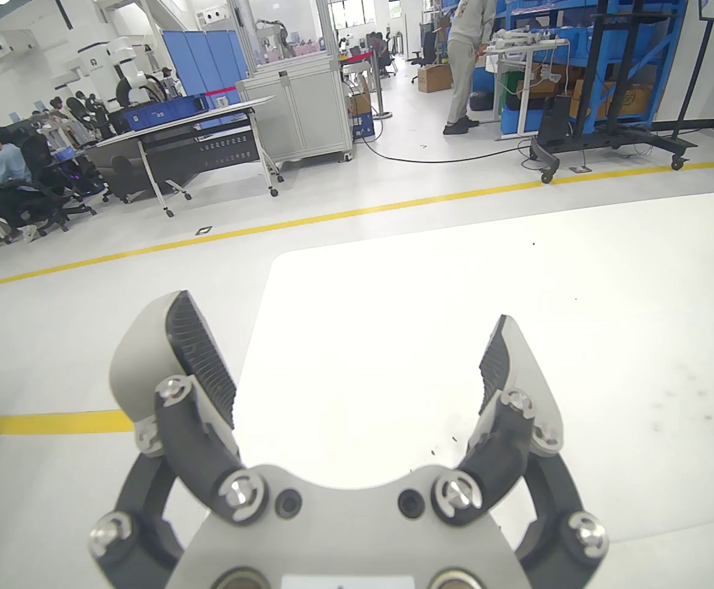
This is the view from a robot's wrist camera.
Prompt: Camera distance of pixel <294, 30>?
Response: about 261 cm

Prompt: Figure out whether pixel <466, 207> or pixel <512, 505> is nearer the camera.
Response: pixel <512, 505>

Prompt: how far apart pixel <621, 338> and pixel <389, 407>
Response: about 26 cm

